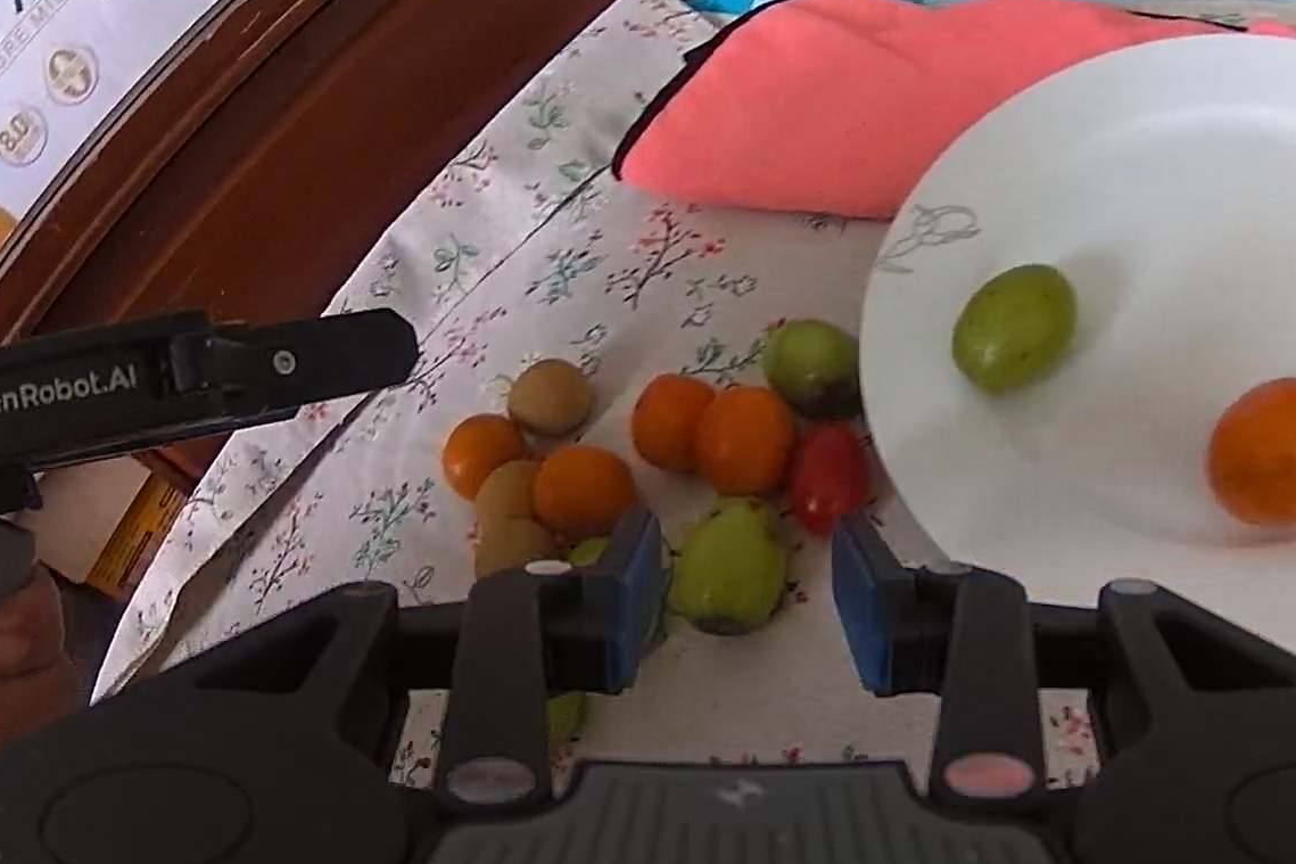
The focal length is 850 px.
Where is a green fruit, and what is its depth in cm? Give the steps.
Location: (1018, 323)
Edge pixels: (978, 289), (1055, 366)
Apparent size = √((1055 − 978)² + (366 − 289)²) = 109 px
Real size ≈ 2.8 cm
Depth = focal length × real size / apparent size = 850 × 2.8 / 109 = 21.8 cm
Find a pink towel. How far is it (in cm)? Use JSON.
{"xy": [822, 103], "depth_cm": 31.4}
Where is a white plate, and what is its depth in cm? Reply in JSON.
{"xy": [1252, 211], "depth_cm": 21.4}
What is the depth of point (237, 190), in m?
0.362
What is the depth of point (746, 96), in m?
0.336
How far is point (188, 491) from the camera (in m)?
0.390
